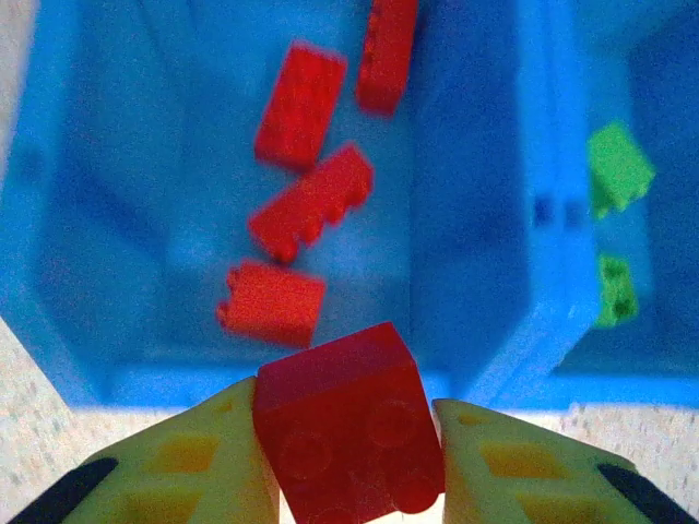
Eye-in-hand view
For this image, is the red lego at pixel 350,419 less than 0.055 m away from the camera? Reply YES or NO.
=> NO
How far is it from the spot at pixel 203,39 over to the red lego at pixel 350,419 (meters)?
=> 0.236
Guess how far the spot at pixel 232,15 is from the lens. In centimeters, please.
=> 24.2
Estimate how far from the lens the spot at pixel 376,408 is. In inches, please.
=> 3.0
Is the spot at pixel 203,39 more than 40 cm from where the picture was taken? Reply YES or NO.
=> NO
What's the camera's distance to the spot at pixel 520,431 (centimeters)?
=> 7.1
